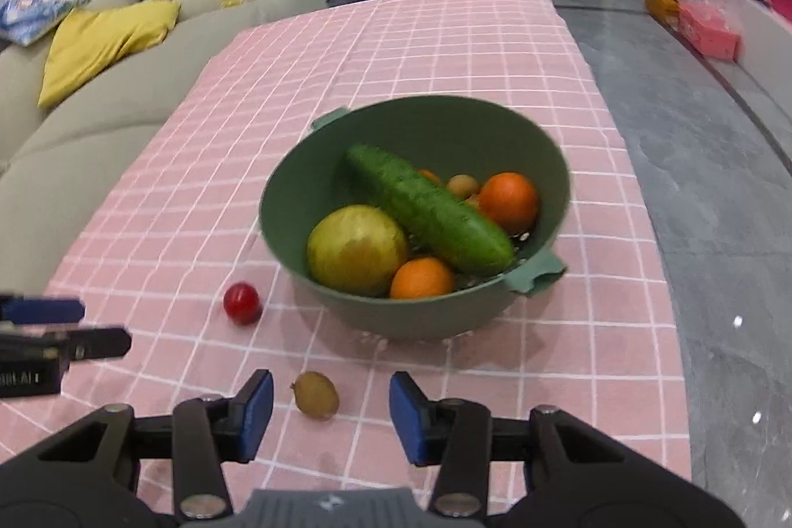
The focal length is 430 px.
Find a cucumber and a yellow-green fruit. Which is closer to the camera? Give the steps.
Cucumber: at (458, 234), depth ≈ 23.6 cm
Yellow-green fruit: at (355, 250), depth ≈ 26.4 cm
Depths: 23.6 < 26.4
Closer to the camera: cucumber
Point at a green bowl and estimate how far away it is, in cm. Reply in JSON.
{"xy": [448, 135], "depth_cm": 31.6}
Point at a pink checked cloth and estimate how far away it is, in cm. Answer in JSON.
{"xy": [593, 349], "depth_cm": 23.3}
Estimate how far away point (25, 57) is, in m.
0.97
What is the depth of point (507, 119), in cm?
27.6
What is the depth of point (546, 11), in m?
0.58
